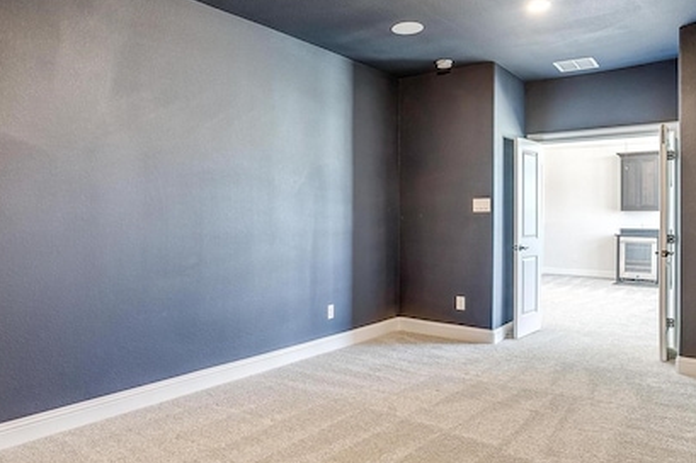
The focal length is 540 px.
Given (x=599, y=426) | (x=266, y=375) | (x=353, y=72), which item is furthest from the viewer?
(x=353, y=72)

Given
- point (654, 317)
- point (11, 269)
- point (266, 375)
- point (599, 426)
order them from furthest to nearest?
point (654, 317)
point (266, 375)
point (599, 426)
point (11, 269)

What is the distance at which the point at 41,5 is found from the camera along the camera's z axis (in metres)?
2.77

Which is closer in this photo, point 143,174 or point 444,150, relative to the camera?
point 143,174

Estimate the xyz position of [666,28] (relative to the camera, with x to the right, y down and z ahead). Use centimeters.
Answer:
(245, -158, 430)

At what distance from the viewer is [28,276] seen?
275cm

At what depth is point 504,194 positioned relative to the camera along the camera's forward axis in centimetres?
566

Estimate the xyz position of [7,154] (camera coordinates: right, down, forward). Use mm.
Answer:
(-1772, -403, 2654)

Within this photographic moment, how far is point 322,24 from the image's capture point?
4.11 metres

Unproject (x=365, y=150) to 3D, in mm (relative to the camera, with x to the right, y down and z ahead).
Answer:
(159, -806, 5325)

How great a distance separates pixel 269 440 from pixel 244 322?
123cm

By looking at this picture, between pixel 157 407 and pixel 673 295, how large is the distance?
13.8 feet

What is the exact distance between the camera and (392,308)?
5.77m

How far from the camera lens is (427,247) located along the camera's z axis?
18.7ft

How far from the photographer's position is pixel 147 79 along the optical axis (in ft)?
10.8

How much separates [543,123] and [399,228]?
6.33ft

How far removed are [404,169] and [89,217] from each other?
3540 millimetres

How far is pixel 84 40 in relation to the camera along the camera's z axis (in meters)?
2.97

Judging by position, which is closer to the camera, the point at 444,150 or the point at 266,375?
the point at 266,375

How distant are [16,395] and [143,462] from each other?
0.79m

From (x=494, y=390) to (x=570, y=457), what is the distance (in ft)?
3.44

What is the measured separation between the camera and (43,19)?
278 centimetres

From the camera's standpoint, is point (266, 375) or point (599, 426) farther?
point (266, 375)
